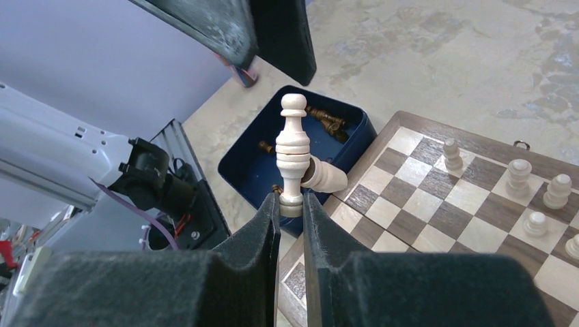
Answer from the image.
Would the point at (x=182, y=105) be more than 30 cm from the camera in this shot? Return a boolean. true
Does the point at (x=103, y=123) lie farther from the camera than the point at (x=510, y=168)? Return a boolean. true
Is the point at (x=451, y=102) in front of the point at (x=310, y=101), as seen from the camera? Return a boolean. true
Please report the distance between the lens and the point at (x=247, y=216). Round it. about 47 cm
